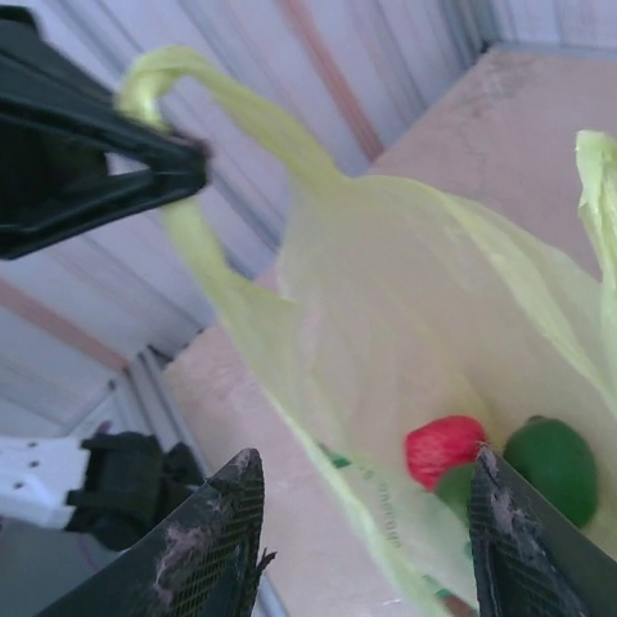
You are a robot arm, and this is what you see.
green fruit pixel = (550, 467)
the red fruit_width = 4.1 cm
